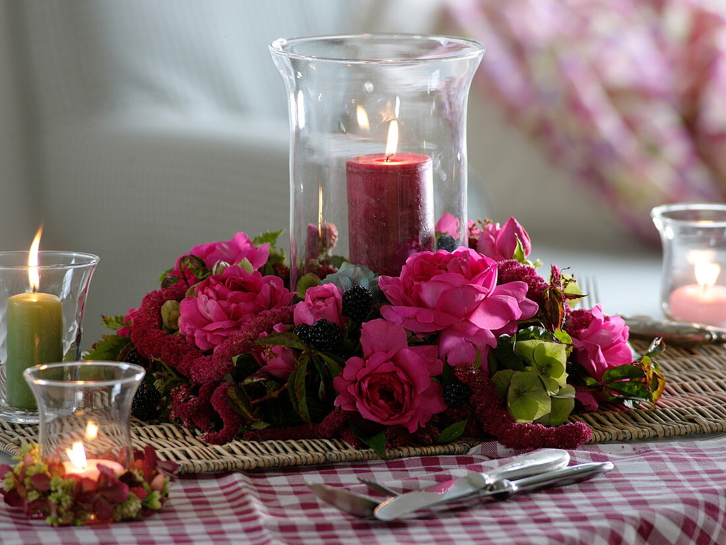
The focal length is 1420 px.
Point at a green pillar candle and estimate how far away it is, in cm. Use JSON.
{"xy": [31, 342], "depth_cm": 113.2}
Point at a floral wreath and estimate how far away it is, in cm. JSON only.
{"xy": [378, 346], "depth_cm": 109.7}
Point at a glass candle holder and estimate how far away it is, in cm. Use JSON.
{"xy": [376, 146], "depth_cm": 117.6}
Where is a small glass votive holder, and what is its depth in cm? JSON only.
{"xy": [86, 414], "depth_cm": 95.8}
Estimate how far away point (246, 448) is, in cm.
108.3
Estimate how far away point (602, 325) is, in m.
1.19
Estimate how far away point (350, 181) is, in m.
1.18
